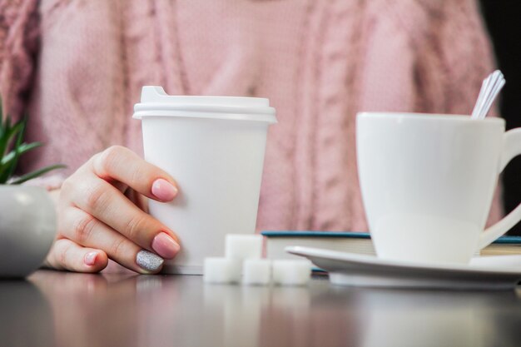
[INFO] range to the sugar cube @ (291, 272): 562 mm.
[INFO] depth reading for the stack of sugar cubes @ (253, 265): 558 mm.
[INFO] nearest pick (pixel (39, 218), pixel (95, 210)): Pixel (39, 218).
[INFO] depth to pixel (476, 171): 568 mm.
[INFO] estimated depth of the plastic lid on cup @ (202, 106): 619 mm.
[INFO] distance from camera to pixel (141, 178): 638 mm.
